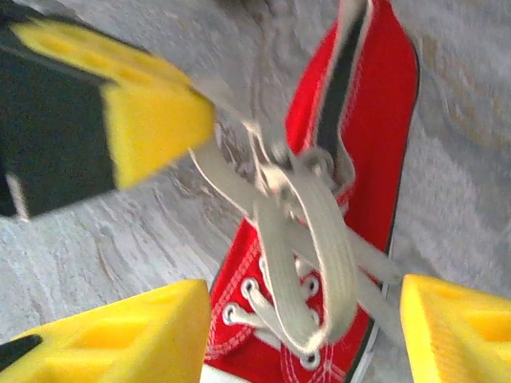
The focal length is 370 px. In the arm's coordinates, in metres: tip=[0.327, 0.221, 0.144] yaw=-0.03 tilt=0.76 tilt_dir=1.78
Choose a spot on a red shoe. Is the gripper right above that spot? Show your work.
Red shoe: pixel (350, 115)
Going straight down, the gripper lands at: (310, 293)
Error right in the image ~ 0.008 m
Error up in the image ~ 0.078 m
Image right, in the arm's axes = (cos(yaw), sin(yaw)) = (cos(-0.03), sin(-0.03)) = (1.000, -0.030)
Image up, in the arm's axes = (-sin(yaw), cos(yaw)) = (0.030, 1.000)
Move = error right * image right + error up * image up = 0.008 * (1.000, -0.030) + 0.078 * (0.030, 1.000) = (0.010, 0.078) m
Goal = tip + move = (0.327, 0.221) + (0.010, 0.078) = (0.337, 0.299) m
Length of the move = sqrt(0.010**2 + 0.078**2) = 0.079 m
Lined up (within 0.02 m)? 0.079 >= 0.02, so no
